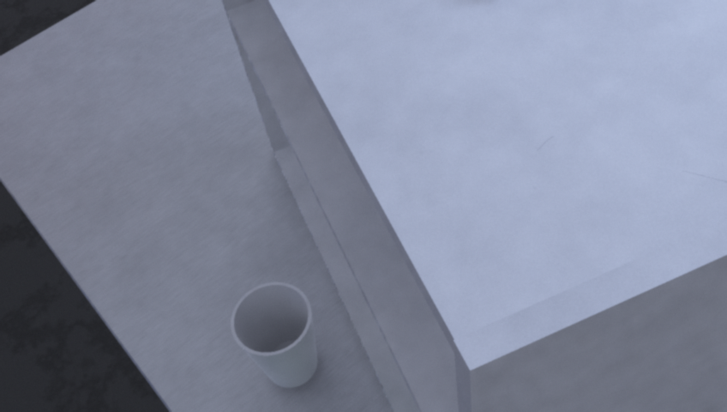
Measured from the camera, the surface at x=441, y=34 sits behind the surface at x=708, y=257 by 92 mm.
The surface at x=470, y=133 lies at a distance from the surface at x=459, y=325 of about 96 mm.
The surface at x=470, y=133 sits deeper in the scene than the surface at x=459, y=325, by 55 mm.
From where the picture was taken, the surface at x=483, y=215 is about 328 mm away.
The photo places the surface at x=536, y=150 at a depth of 344 mm.
From the lens, the surface at x=175, y=46 is about 1084 mm away.
